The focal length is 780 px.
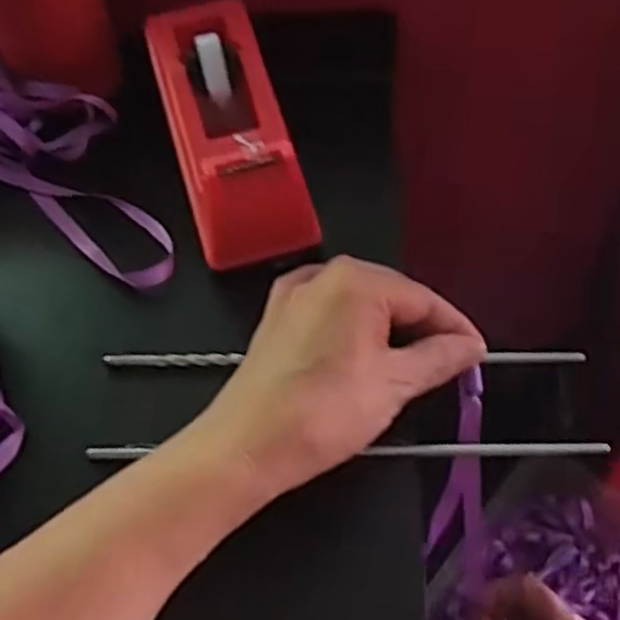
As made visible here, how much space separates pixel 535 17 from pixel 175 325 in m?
0.340

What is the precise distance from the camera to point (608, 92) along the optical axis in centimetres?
55.8

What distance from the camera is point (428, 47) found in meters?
0.568

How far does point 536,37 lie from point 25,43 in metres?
0.351

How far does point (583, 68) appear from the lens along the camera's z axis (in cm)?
55.9

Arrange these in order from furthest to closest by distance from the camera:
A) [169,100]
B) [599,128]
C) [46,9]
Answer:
1. [599,128]
2. [46,9]
3. [169,100]

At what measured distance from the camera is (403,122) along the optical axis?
56.7cm

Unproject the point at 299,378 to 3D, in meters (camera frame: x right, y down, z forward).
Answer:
(-0.004, 0.026, 0.300)

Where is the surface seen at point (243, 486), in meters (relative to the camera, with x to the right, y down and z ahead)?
(-0.024, 0.064, 0.282)

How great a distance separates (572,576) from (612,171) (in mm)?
343

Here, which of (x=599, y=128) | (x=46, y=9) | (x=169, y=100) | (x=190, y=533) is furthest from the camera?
(x=599, y=128)

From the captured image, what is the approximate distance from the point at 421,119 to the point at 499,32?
8.4 cm

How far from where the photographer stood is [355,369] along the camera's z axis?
0.305 metres

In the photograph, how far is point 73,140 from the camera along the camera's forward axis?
48.3 cm

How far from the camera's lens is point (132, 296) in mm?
433

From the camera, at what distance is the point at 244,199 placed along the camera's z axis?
37.3 centimetres

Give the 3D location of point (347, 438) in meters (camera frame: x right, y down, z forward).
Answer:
(0.014, 0.050, 0.304)

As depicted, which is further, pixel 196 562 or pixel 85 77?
pixel 85 77

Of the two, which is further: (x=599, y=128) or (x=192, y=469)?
(x=599, y=128)

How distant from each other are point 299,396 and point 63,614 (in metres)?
0.110

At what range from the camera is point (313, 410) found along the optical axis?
29.4 cm

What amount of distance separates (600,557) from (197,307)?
0.442 metres

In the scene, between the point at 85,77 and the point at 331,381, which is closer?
the point at 331,381
